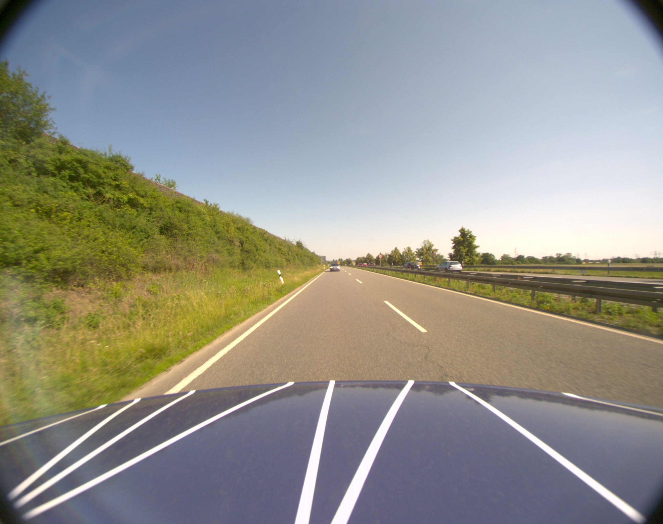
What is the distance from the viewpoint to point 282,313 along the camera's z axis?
7713 millimetres

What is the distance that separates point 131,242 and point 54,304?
3.60m

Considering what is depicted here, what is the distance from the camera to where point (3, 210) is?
5601mm

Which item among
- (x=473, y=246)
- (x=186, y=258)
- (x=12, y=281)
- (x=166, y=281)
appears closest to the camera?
(x=12, y=281)

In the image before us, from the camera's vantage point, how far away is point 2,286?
4.81 meters

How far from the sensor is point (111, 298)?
22.0ft

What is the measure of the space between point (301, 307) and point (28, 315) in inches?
253

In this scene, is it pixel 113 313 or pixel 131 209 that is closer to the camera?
pixel 113 313

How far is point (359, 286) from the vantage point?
1558cm

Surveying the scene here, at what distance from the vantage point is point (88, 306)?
6.17m

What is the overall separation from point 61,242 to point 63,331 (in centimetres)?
239

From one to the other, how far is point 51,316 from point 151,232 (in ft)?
17.2

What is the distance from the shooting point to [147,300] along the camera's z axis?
25.7ft

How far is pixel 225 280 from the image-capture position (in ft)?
44.3

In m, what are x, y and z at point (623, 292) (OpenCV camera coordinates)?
(8.15, 0.86, 6.43)

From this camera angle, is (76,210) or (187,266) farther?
(187,266)

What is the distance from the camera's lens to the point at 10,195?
20.0 feet

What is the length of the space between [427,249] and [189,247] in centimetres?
5266

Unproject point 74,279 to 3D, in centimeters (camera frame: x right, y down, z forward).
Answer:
(-660, 44, 604)

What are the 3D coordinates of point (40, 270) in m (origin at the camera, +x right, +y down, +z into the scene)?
(-6.39, 0.18, 5.17)

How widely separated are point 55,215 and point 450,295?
46.9ft

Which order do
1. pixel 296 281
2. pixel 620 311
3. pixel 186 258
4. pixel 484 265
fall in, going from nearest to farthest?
pixel 620 311 < pixel 186 258 < pixel 296 281 < pixel 484 265

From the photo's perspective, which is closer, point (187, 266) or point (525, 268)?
point (187, 266)
